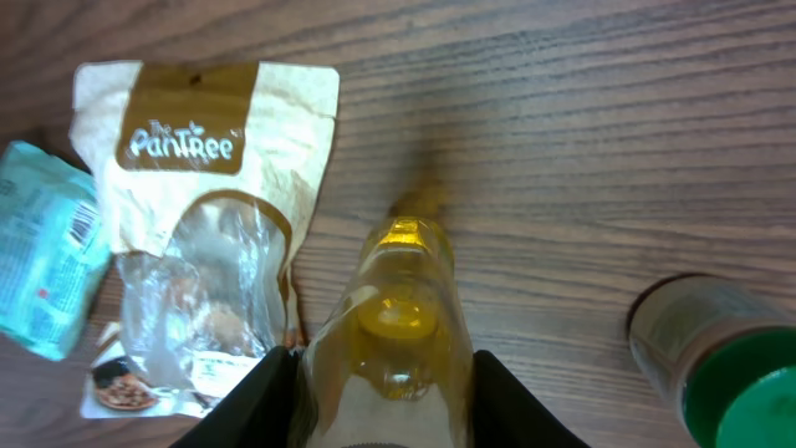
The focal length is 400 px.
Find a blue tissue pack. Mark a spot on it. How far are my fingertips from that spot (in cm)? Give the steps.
Where the fingertips would meet: at (393, 370), depth ≈ 9.5 cm
Blue tissue pack: at (54, 240), depth ≈ 24.9 cm
Forward = object depth - fingertip depth = 24.9 - 9.5 = 15.4 cm
Right of the fingertips ≈ -21.2 cm
Down from the fingertips ≈ -2.3 cm
Straight-line distance = √(forward² + right² + down²) = √(15.4² + (-21.2)² + (-2.3)²) = 26.3 cm
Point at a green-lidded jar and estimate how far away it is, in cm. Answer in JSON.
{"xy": [712, 336], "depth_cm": 16.6}
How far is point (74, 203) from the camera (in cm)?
24.2
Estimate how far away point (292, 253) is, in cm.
23.4
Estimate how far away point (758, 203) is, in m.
0.201
